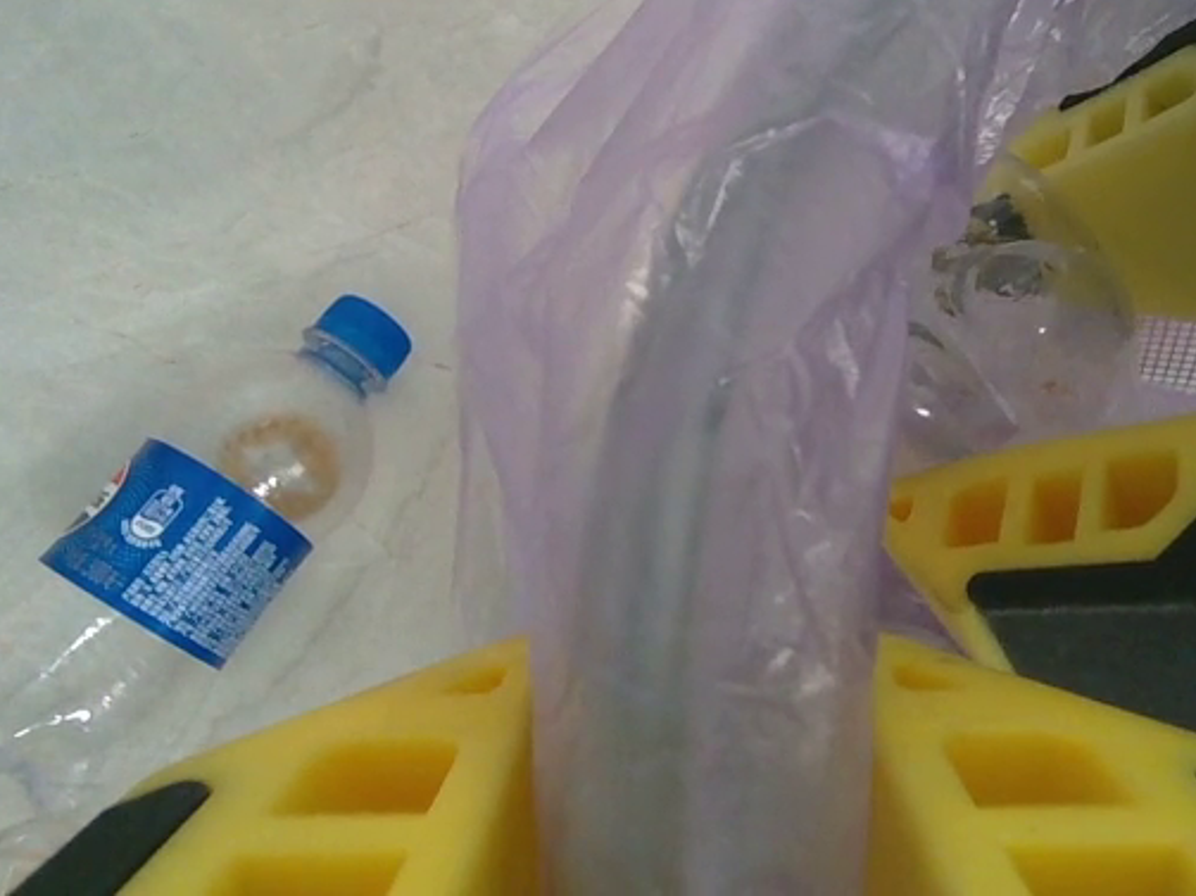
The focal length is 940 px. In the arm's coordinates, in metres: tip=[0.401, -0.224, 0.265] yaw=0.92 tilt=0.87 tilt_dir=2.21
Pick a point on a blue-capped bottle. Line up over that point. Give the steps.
Blue-capped bottle: at (170, 564)
Spot straight below the gripper: (695, 681)
Offset right in the image ≈ -0.086 m
Offset up in the image ≈ 0.032 m
Image right, in the arm's axes = (cos(yaw), sin(yaw)) = (cos(0.92), sin(0.92)) = (0.606, 0.796)
Image up, in the arm's axes = (-sin(yaw), cos(yaw)) = (-0.796, 0.606)
Move = offset right · image right + offset up · image up = -0.086 · (0.606, 0.796) + 0.032 · (-0.796, 0.606) = (-0.078, -0.049) m
Goal = tip + move = (0.401, -0.224) + (-0.078, -0.049) = (0.323, -0.273) m
Distance to move = √((-0.078)² + (-0.049)²) = 0.092 m
Lined up before the move (within 0.02 m)? 0.092 ≥ 0.02, so no
